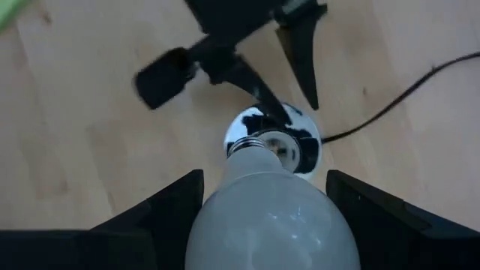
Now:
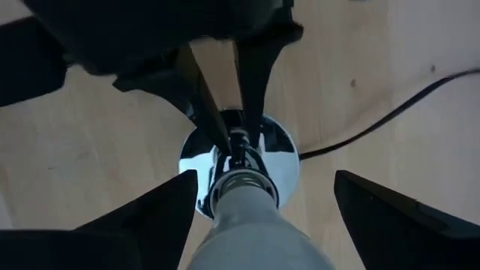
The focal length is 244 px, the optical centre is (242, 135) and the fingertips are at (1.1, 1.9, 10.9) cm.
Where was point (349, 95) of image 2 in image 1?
[362, 100]
